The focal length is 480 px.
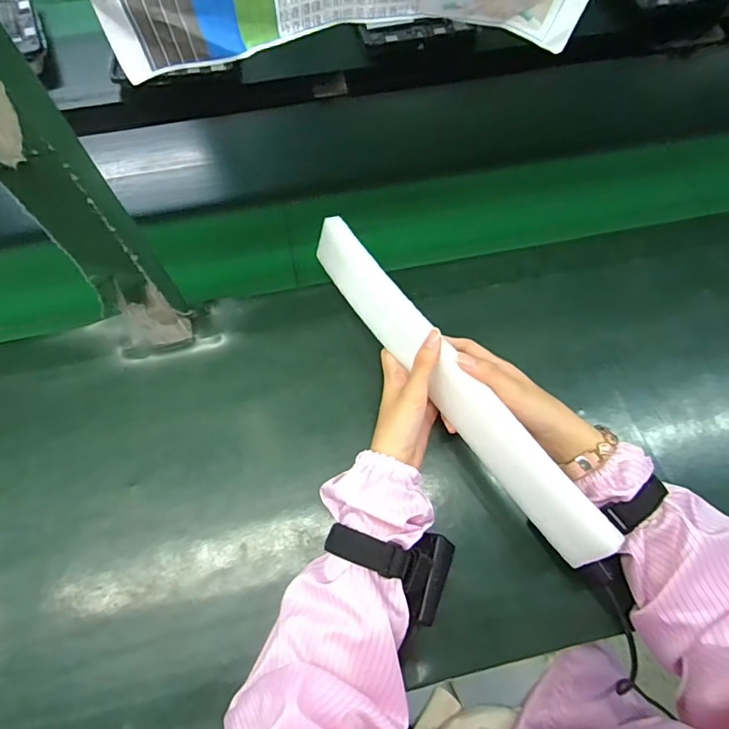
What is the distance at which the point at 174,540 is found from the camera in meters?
0.437

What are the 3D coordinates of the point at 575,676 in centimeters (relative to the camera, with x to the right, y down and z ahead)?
(22.6, 33.3, 51.4)

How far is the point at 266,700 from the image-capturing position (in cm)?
33.0

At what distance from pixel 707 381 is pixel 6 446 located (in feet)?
2.335

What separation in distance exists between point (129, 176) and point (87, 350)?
0.790ft

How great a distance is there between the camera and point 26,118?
26.1cm

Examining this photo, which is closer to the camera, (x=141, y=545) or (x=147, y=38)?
(x=147, y=38)

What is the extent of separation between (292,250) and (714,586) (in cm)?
50.1

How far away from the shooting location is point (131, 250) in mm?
370

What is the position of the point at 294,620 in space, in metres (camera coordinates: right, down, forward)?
(-0.053, 0.192, 0.362)

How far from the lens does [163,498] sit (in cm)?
45.0

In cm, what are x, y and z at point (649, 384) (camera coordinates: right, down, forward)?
(29.2, 2.0, 49.4)

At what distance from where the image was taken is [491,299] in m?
0.526

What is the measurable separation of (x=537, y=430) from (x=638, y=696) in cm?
38.5

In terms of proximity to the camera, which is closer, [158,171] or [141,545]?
[141,545]

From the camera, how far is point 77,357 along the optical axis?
49.4 centimetres

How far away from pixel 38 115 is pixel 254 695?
39.5 centimetres

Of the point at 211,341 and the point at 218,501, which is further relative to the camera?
the point at 211,341

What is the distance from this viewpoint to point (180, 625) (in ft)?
1.370

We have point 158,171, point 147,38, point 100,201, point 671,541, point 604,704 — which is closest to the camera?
point 147,38

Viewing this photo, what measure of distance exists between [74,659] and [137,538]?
4.28 inches

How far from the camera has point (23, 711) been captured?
39.8cm

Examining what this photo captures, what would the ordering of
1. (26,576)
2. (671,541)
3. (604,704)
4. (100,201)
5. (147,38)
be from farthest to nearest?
(604,704) → (26,576) → (671,541) → (100,201) → (147,38)
